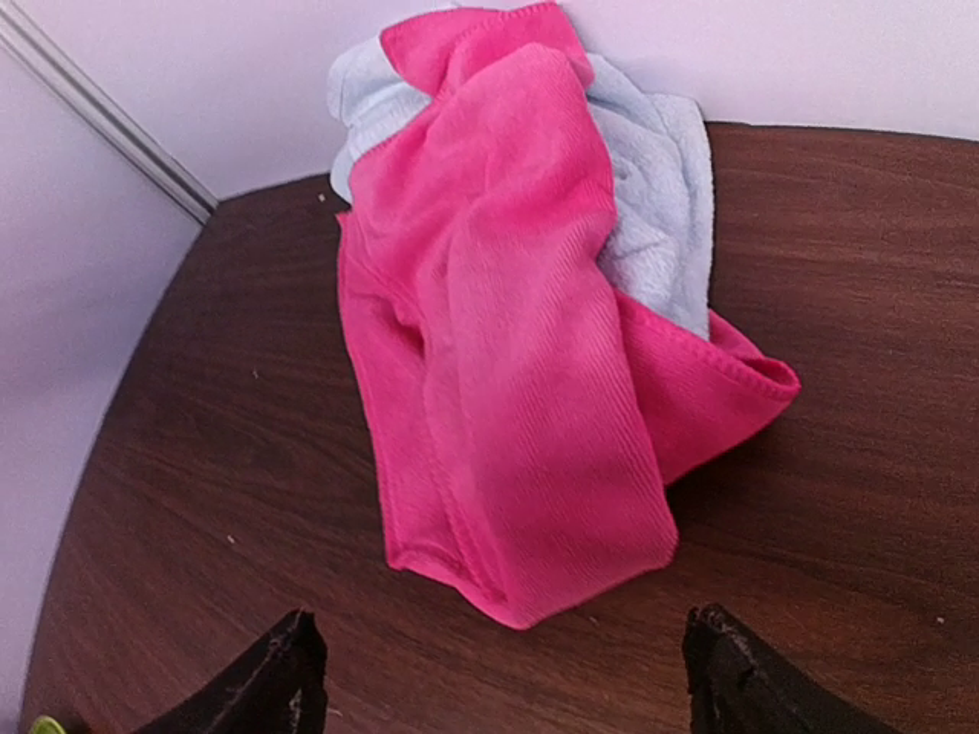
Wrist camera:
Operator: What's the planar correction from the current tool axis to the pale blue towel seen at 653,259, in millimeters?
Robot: right 49 millimeters, up 53 millimeters
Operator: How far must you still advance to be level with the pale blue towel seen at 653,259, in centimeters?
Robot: ~10.0 centimeters
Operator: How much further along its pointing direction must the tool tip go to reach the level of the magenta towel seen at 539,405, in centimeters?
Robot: ~5.9 centimeters
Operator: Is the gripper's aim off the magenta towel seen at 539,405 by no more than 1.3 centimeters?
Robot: no
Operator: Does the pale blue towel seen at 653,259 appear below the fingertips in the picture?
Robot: no
